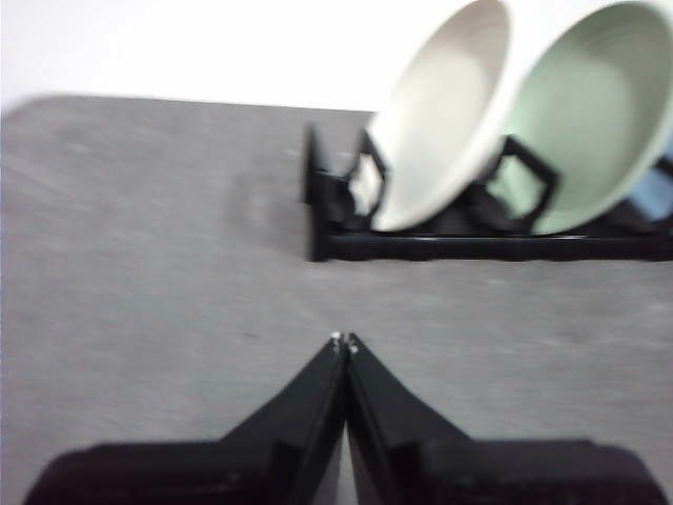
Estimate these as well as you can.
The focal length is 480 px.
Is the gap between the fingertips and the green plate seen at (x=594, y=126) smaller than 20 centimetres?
no
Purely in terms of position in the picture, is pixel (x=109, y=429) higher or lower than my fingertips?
lower
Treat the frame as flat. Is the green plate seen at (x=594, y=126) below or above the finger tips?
above
